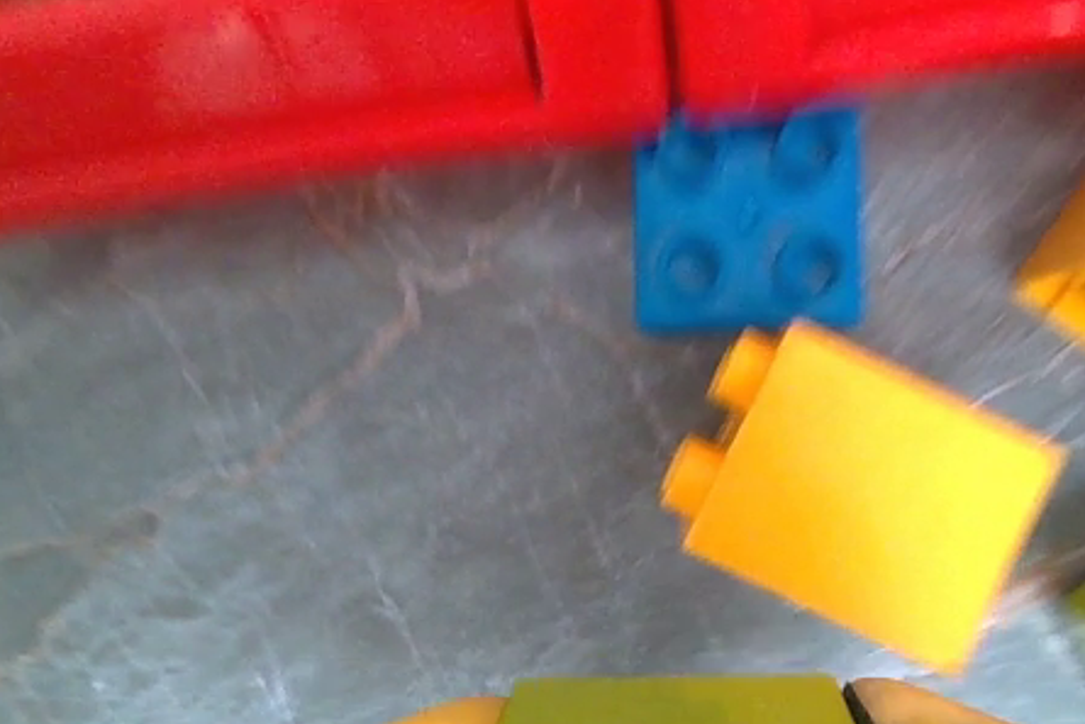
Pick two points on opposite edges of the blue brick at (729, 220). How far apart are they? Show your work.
Physical size ≈ 3.2 cm
Edge pixels: (631, 224), (860, 216)
Size in the image = √((860 - 631)² + (224 - 216)²) = 229 px
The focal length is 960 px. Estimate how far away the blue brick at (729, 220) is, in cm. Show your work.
Distance = focal length × physical size / size in the image = 960 × 3.2 / 229 = 13.4 cm
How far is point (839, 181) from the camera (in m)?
0.13
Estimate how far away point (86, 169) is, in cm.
11.6
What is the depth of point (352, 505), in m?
0.15
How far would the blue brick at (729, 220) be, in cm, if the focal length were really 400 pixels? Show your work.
Distance = focal length × physical size / size in the image = 400 × 3.2 / 229 = 5.6 cm
